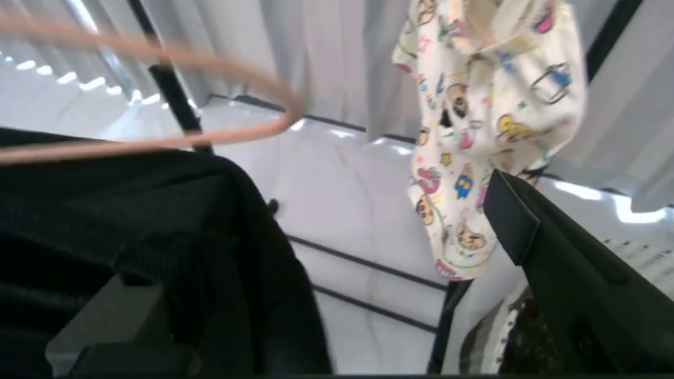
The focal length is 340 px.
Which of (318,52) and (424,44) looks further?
(318,52)

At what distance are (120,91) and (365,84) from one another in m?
1.409

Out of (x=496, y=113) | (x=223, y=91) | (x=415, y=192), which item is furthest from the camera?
(x=223, y=91)

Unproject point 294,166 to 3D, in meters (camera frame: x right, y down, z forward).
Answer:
(-0.179, -0.104, 1.485)

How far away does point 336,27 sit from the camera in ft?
4.207

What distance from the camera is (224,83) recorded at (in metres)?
1.708

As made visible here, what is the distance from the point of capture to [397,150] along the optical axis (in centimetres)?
149.5

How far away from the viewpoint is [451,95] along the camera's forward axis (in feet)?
1.480

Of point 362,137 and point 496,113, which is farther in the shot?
point 362,137

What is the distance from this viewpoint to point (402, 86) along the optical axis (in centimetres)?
136.5

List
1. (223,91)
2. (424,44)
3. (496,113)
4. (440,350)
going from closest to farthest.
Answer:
(496,113) < (424,44) < (440,350) < (223,91)

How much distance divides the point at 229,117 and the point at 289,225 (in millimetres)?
724

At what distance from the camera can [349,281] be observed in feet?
3.816

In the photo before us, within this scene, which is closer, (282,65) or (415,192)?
(415,192)

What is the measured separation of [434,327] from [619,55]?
3.066 ft

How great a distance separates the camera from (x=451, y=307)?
1.023 meters

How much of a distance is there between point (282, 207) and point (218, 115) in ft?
2.237

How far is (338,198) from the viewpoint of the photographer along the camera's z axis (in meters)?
1.370

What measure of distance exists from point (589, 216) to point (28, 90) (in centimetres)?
283.6

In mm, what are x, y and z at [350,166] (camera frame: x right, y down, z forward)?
(63, -102, 1460)

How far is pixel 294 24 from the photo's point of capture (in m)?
1.333

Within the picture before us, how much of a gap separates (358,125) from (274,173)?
1.441ft

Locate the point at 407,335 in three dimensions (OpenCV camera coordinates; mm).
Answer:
(221, 446, 1048)
